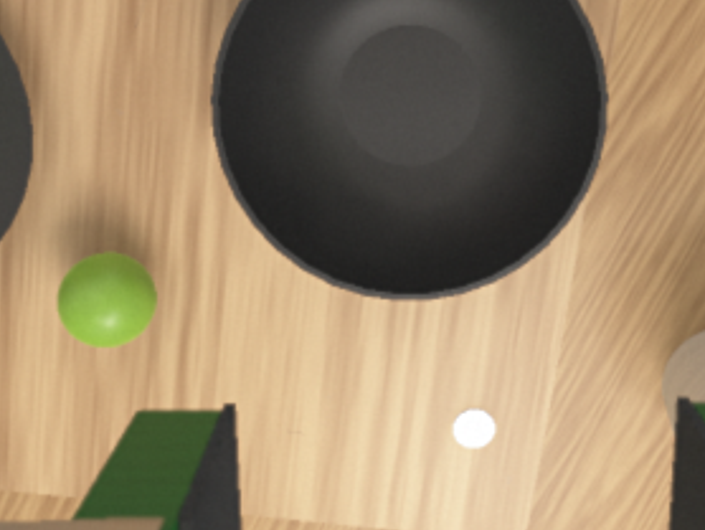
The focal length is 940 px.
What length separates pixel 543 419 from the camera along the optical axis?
0.471m

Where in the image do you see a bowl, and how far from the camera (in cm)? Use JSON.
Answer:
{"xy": [409, 105], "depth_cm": 42.2}

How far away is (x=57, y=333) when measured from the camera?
1.541 ft

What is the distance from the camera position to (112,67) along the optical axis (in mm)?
428

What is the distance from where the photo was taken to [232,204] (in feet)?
1.460

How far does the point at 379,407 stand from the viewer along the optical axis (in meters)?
0.474

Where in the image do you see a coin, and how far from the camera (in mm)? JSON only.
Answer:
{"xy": [472, 427], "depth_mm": 472}

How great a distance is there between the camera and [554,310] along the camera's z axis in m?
0.453

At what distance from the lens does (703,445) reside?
115 millimetres

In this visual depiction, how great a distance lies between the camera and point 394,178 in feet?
1.416

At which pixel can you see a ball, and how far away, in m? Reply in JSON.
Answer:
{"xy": [107, 300], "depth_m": 0.419}
